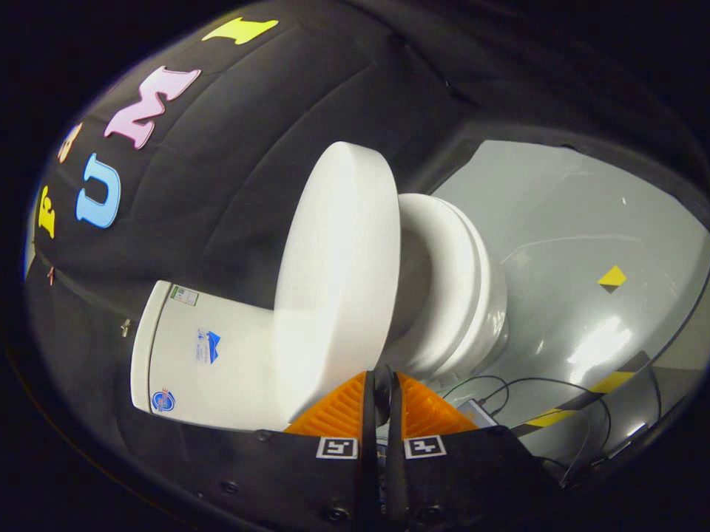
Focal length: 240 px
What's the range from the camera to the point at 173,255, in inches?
29.2 in.

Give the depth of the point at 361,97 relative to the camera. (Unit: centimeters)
58.8 cm.

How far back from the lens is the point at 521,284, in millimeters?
475 mm.

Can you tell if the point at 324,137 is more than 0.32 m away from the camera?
Yes.

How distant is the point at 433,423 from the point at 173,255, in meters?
1.001 m.

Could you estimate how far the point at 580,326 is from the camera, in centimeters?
32.3 cm.

